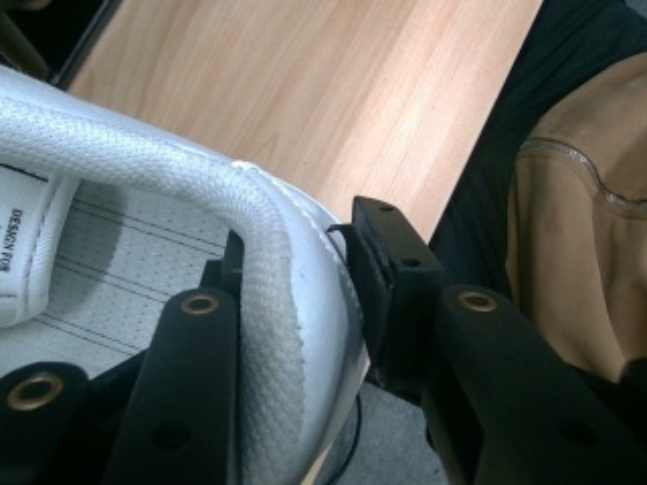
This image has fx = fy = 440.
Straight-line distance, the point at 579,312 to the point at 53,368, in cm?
around 35.0cm
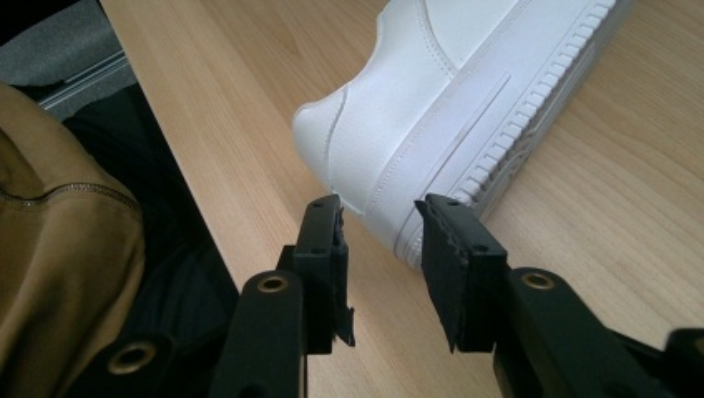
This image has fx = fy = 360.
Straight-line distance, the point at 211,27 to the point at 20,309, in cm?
around 25.6cm
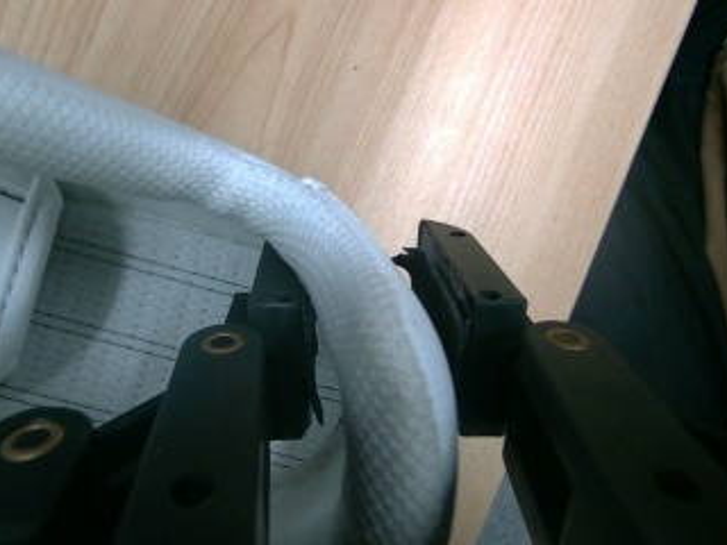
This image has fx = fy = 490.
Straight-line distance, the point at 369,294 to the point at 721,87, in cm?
around 26.9cm
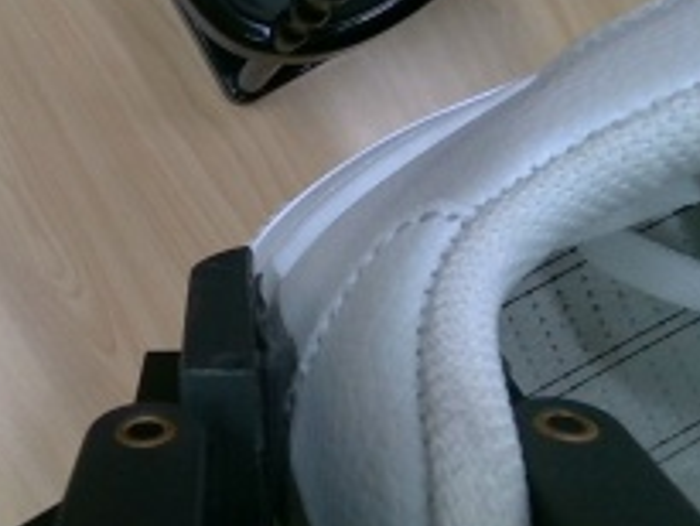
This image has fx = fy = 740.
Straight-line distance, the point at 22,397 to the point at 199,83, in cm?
around 20.0cm
